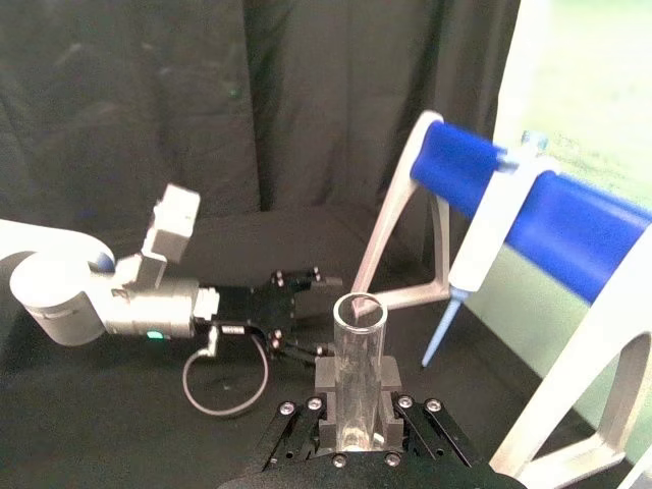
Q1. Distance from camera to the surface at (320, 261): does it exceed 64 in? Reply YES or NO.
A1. NO

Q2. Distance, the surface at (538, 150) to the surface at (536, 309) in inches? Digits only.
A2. 25.0

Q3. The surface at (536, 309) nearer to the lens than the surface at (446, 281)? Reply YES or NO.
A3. NO

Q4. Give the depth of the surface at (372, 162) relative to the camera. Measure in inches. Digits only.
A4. 32.8

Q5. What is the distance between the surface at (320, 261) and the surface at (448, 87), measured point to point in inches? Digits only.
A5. 16.4

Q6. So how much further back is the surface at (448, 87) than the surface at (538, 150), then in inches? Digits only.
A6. 17.9

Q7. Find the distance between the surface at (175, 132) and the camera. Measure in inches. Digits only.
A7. 27.0

